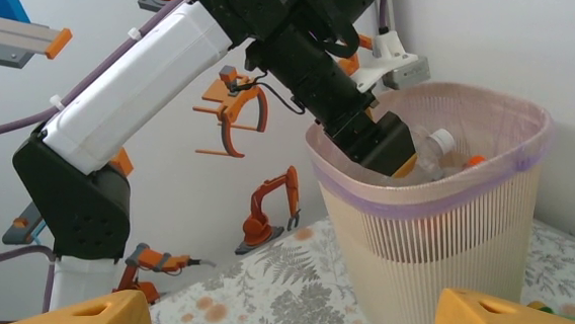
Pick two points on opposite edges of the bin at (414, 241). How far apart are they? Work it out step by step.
Real size ~ 23.7 cm
Edge pixels: (342, 252), (536, 189)
Size in pixels = sqrt((536 - 342)**2 + (252 - 189)**2) = 204 px
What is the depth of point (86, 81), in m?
0.364
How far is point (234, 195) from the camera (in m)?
0.849
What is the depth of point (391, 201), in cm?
38.3
